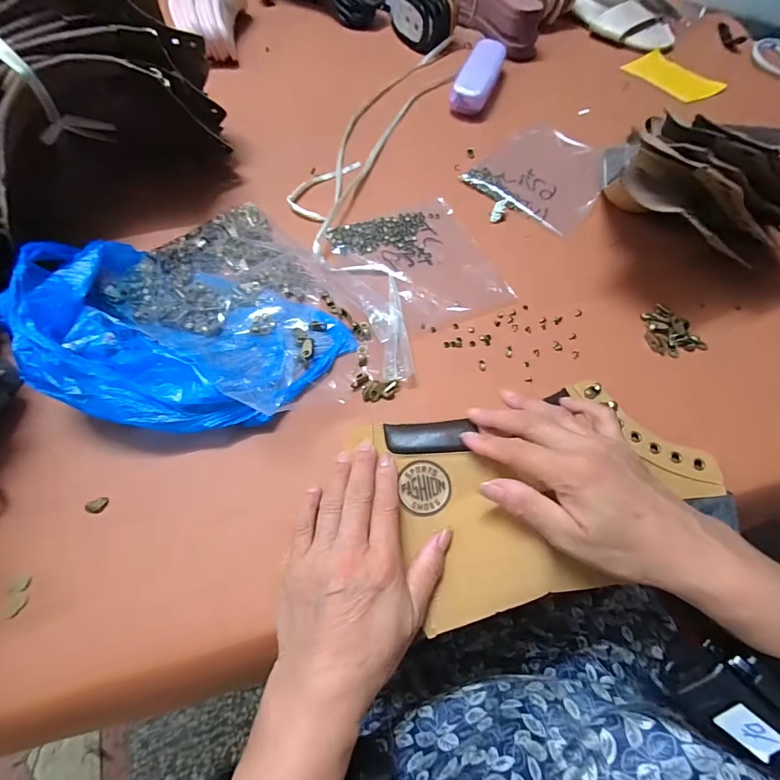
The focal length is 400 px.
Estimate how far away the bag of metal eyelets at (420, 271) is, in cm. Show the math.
Endpoints: (327, 235), (515, 298)
Actual span ≈ 19.7 cm
Span in the image = √((515 - 327)² + (298 - 235)²) = 198 px
Depth = focal length × actual span / span in the image = 400 × 19.7 / 198 = 39.8 cm
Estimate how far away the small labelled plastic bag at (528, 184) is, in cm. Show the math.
Endpoints: (482, 160), (587, 214)
Actual span ≈ 13.5 cm
Span in the image = √((587 - 482)² + (214 - 160)²) = 118 px
Depth = focal length × actual span / span in the image = 400 × 13.5 / 118 = 45.8 cm
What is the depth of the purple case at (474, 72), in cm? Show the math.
Endpoints: (496, 40), (459, 115)
Actual span ≈ 10.9 cm
Span in the image = √((496 - 459)² + (115 - 40)²) = 84 px
Depth = focal length × actual span / span in the image = 400 × 10.9 / 84 = 51.9 cm
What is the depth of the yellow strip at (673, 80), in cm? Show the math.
Endpoints: (621, 68), (726, 86)
Actual span ≈ 15.0 cm
Span in the image = √((726 - 621)² + (86 - 68)²) = 107 px
Depth = focal length × actual span / span in the image = 400 × 15.0 / 107 = 56.1 cm
